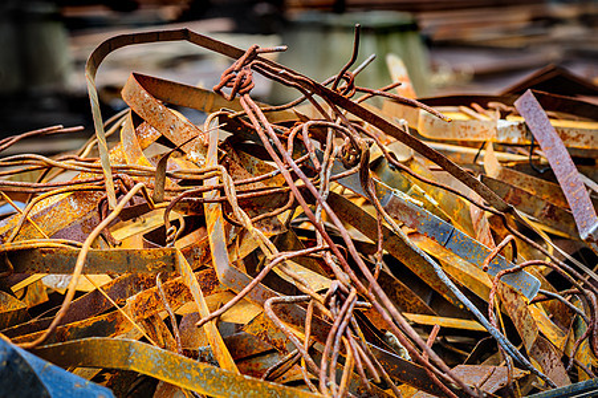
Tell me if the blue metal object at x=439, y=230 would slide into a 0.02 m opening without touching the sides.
No.
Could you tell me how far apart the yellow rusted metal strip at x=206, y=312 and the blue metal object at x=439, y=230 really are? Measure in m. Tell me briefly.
0.53 m
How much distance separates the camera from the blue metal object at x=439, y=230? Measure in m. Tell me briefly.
Looks like 1.88 m.
